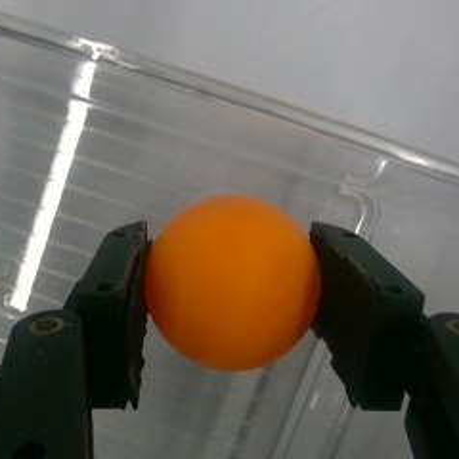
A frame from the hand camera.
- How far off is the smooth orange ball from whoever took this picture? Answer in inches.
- 3.1 inches
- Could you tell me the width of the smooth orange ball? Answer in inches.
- 1.4 inches
